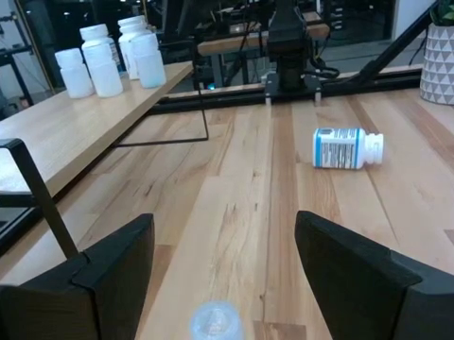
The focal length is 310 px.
Tearing strips off a print of this image starting at its bottom, which of the bottle near (347, 147) or the cap near (93, 32) is torn away first?

the bottle

If a pointer moved straight across the picture from right to left, would it pass the bottle near (347, 147) before the cap near (93, 32)?

yes

If the bottle near (347, 147)'s image x-coordinate (increasing rightward) were mistakenly reported using the cap near (93, 32)'s, would the value be too large or too small?

too small

